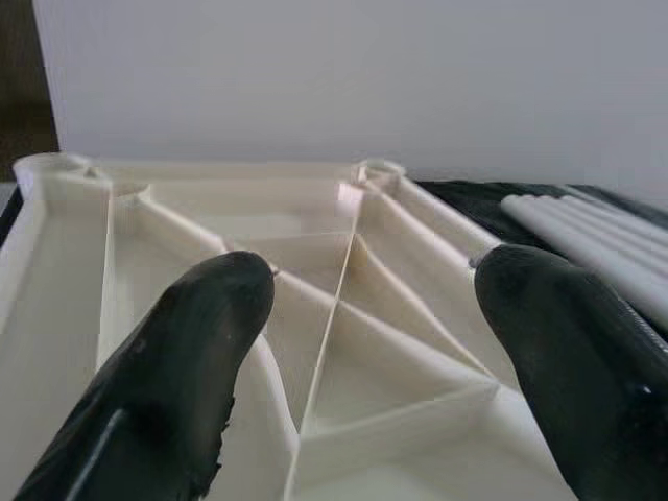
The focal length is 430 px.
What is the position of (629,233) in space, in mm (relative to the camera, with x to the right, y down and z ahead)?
(338, -18, 485)

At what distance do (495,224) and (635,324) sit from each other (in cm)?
46.1

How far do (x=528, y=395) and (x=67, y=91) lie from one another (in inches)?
20.84

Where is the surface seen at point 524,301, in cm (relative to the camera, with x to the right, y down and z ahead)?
(3.6, 1.0, 8.0)

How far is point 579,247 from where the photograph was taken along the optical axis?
0.426 m

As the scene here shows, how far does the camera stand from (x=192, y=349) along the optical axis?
0.210 feet

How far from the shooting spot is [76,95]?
1.489 feet

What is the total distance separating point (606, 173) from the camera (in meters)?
0.831

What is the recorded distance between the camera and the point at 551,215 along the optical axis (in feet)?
1.627

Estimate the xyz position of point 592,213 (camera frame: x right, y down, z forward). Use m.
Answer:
(0.327, -0.046, 0.540)

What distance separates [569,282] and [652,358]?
0.018 m

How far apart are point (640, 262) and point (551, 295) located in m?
0.413

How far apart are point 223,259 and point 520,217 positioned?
0.486 meters

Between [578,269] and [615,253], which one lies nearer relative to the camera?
[578,269]

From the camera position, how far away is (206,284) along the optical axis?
77 millimetres

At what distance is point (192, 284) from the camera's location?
7.6 centimetres

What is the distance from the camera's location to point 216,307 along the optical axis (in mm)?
73

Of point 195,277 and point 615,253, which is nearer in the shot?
point 195,277

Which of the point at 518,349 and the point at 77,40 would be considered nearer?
the point at 518,349

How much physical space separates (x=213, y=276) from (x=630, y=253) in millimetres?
465

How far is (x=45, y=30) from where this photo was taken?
16.79 inches
